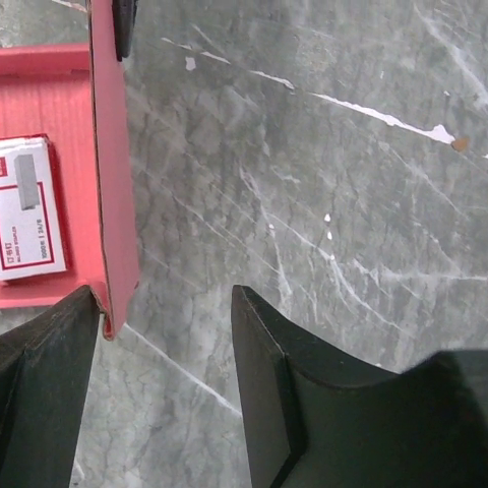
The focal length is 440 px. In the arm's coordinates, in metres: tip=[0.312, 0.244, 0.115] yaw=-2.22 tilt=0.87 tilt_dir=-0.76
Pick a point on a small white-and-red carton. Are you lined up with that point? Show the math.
Small white-and-red carton: pixel (13, 162)
Where the gripper would land if it went straight down: (148, 272)
Error right in the picture ≈ -0.071 m
Error up in the picture ≈ 0.058 m
Picture right, in the arm's axes = (cos(yaw), sin(yaw)) = (cos(-2.22), sin(-2.22)) = (-0.605, -0.797)
Picture up, in the arm's axes = (-sin(yaw), cos(yaw)) = (0.797, -0.605)
Move = error right × picture right + error up × picture up = -0.071 × (-0.605, -0.797) + 0.058 × (0.797, -0.605) = (0.089, 0.021) m
New position = tip + move = (0.312, 0.244) + (0.089, 0.021) = (0.401, 0.265) m
Length of the move = √(0.089² + 0.021²) = 0.091 m
Lined up (within 0.02 m)? 0.091 ≥ 0.02, so no
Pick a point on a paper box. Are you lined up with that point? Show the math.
Paper box: pixel (46, 90)
Where the gripper would land if it went straight down: (148, 272)
Error right in the picture ≈ -0.057 m
Error up in the picture ≈ 0.101 m
Picture right, in the arm's axes = (cos(yaw), sin(yaw)) = (cos(-2.22), sin(-2.22)) = (-0.605, -0.797)
Picture up, in the arm's axes = (-sin(yaw), cos(yaw)) = (0.797, -0.605)
Move = error right × picture right + error up × picture up = -0.057 × (-0.605, -0.797) + 0.101 × (0.797, -0.605) = (0.115, -0.016) m
New position = tip + move = (0.312, 0.244) + (0.115, -0.016) = (0.427, 0.228) m
Length of the move = √(0.115² + (-0.016)²) = 0.116 m
Lined up (within 0.02 m)? 0.116 ≥ 0.02, so no
